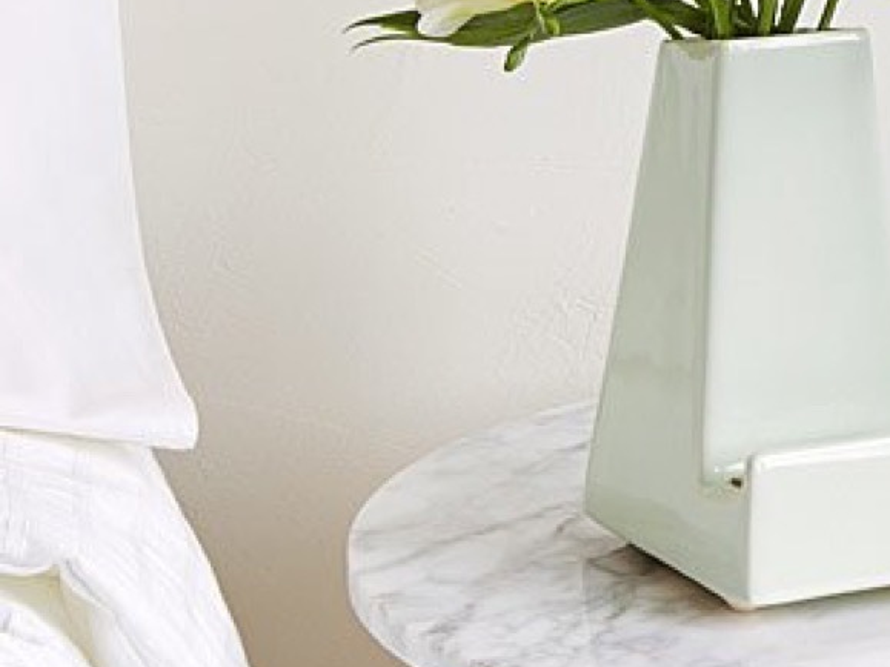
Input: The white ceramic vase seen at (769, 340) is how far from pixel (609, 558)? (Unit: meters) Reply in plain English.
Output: They're about 0.09 m apart.
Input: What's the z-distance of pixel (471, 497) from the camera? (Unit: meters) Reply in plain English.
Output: Around 1.36 m.
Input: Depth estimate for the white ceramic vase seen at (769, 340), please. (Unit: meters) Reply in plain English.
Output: Close to 1.26 m.
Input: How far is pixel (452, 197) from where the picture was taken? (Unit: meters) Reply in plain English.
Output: 1.55 m or so.
